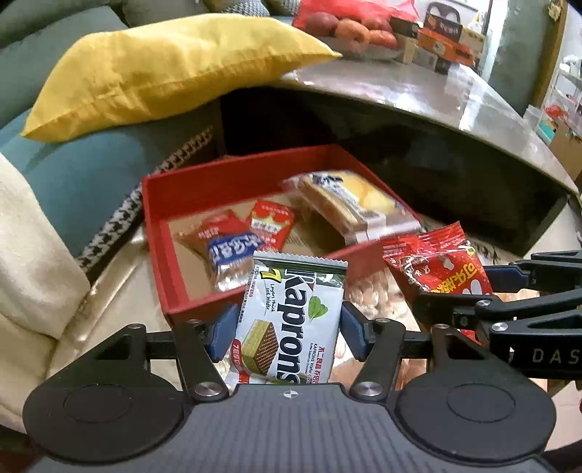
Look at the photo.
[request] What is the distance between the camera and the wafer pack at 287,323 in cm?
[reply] 14.2
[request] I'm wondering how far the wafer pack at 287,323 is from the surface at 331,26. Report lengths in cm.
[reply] 61.0
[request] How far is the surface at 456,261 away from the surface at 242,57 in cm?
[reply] 29.6
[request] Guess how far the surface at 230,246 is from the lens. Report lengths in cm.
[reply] 27.1
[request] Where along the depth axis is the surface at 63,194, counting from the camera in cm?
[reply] 19.9
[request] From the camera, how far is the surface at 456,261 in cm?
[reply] 14.9
